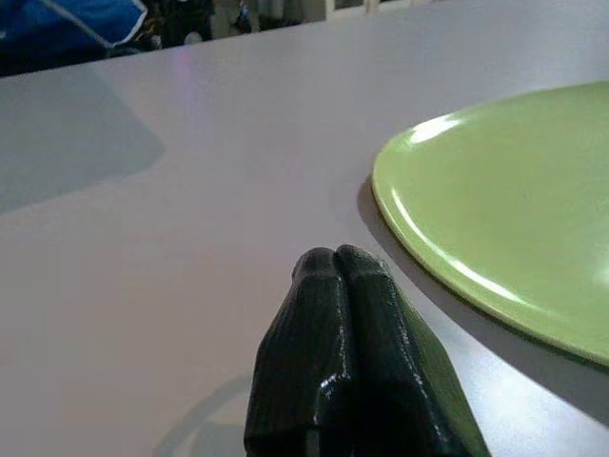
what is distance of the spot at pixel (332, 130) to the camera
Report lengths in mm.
Looks like 289 mm.
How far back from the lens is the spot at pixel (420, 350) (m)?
Estimated at 0.063 m.
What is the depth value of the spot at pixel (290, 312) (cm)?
Looks like 7.2 cm.
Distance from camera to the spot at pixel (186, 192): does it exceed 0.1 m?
yep
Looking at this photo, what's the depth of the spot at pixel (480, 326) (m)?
I'd estimate 0.140 m.
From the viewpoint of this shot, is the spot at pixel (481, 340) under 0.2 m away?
yep
